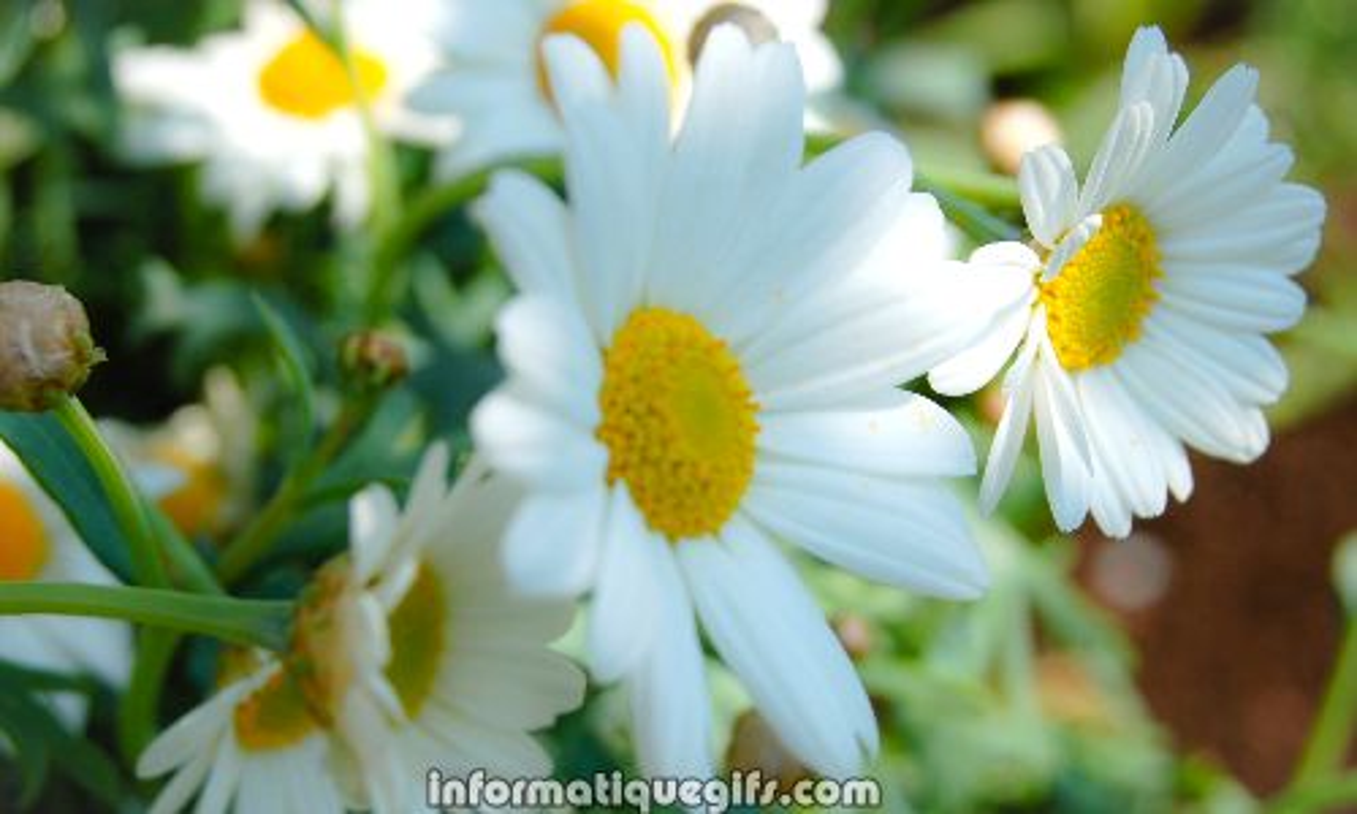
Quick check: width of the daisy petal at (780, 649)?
roughly 0.6 cm
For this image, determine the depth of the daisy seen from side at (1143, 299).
roughly 18.3 cm
